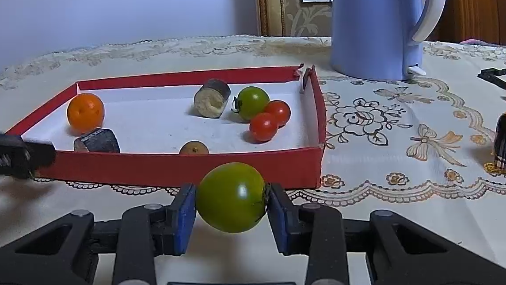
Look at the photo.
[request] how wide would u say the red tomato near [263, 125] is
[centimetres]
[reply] 2.6 cm
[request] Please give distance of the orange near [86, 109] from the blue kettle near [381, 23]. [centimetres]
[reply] 39.1 cm
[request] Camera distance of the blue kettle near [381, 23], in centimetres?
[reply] 41.1 cm
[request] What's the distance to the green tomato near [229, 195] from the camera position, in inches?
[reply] 5.2 in
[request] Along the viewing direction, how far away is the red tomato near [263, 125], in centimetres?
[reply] 30.2 cm
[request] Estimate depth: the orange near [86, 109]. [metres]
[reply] 0.340 m
